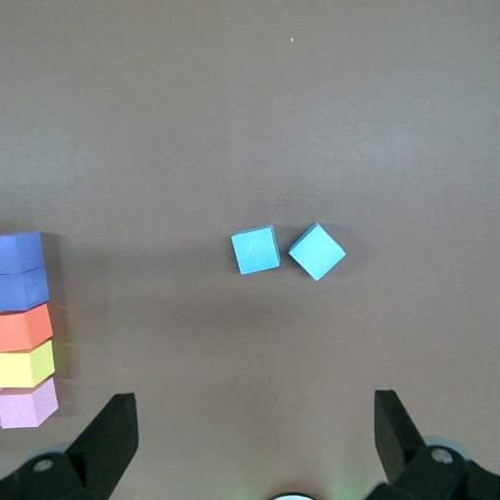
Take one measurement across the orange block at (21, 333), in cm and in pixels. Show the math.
Physical size ≈ 6.1 cm
Edges: (17, 313), (25, 349)
Size in the image = √((25 - 17)² + (349 - 313)²) = 37 px
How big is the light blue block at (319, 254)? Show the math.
Physical size ≈ 6.5 cm
Edges: (301, 236), (332, 267)
Size in the image = √((332 - 301)² + (267 - 236)²) = 44 px
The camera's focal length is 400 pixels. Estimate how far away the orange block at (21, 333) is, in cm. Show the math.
Distance = focal length × physical size / size in the image = 400 × 6.1 / 37 = 65.9 cm
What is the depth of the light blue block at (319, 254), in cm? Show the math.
Distance = focal length × physical size / size in the image = 400 × 6.5 / 44 = 59.1 cm
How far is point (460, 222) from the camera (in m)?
0.632
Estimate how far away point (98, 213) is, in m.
0.665
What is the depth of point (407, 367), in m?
0.677
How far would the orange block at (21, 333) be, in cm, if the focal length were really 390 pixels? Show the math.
Distance = focal length × physical size / size in the image = 390 × 6.1 / 37 = 64.3 cm
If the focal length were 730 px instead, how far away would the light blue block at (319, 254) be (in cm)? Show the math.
Distance = focal length × physical size / size in the image = 730 × 6.5 / 44 = 107.8 cm
